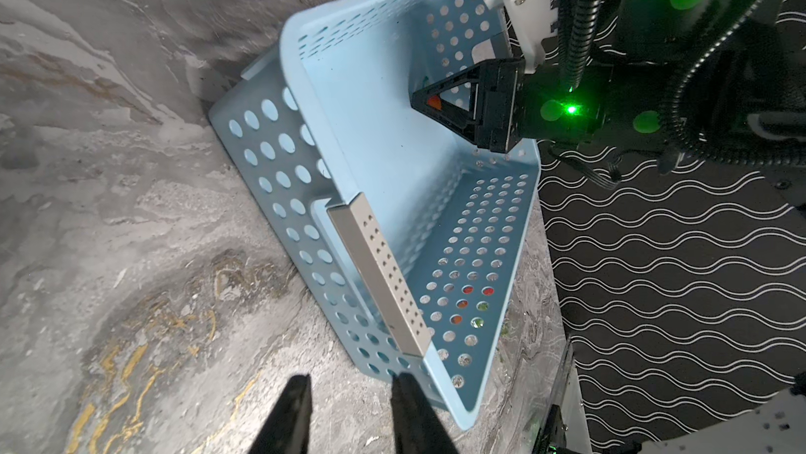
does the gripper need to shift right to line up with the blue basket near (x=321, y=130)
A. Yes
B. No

B

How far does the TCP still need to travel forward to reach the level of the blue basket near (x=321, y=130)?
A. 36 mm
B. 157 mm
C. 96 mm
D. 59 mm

D

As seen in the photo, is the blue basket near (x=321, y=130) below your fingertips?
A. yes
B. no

B

